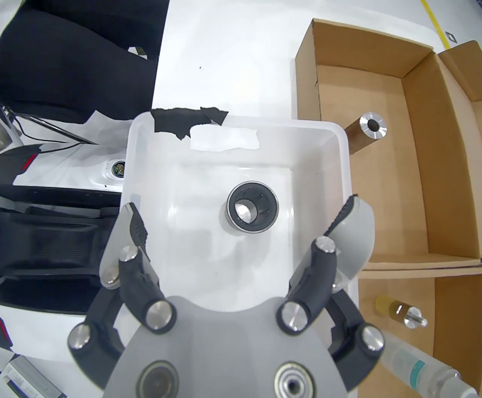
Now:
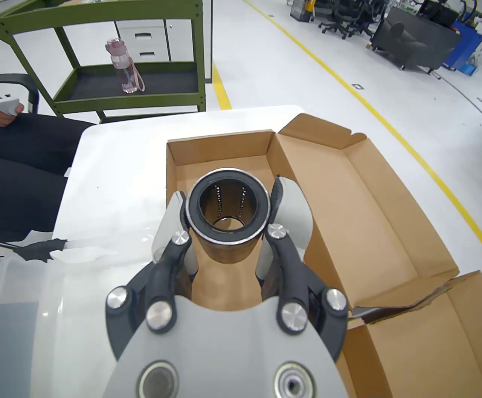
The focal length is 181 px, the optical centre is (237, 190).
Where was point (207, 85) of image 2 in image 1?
out of view
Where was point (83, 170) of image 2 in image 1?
[181, 42]
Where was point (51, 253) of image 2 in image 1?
[196, 126]
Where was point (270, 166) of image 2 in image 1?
[405, 94]
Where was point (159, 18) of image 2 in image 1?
out of view
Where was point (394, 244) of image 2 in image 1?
out of view
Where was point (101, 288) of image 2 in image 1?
[217, 184]
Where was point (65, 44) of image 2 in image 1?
out of view
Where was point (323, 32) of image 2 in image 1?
out of view
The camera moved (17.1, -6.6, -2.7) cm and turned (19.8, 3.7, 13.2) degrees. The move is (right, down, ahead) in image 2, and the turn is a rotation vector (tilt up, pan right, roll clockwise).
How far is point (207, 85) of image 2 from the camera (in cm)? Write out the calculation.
In image 1: out of view, so can't triangulate
Depth ≈ 164.1 cm
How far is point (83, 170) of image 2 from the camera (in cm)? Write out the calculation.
In image 1: (181, 42)
Lens distortion: too large to triangulate
Depth ≈ 37.0 cm
